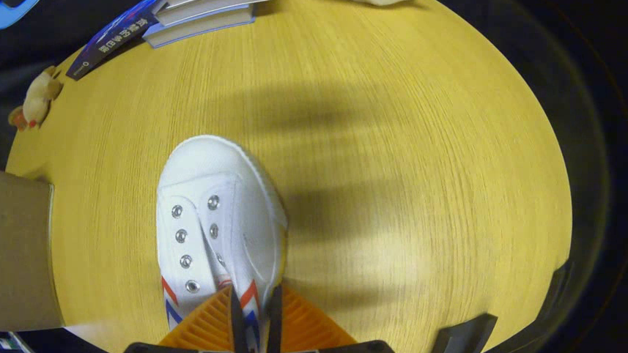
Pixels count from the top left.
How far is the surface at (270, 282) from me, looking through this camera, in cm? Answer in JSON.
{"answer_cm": 11.8}

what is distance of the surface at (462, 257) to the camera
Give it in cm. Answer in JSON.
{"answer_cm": 14.9}

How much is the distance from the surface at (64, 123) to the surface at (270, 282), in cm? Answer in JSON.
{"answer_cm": 46.1}

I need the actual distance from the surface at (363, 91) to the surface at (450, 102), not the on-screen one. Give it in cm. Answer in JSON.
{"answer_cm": 8.5}

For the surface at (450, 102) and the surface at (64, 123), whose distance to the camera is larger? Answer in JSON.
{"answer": "surface at (64, 123)"}

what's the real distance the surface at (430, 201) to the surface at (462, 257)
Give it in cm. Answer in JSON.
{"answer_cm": 5.7}

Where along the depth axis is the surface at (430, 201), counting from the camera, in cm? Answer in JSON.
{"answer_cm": 16.5}

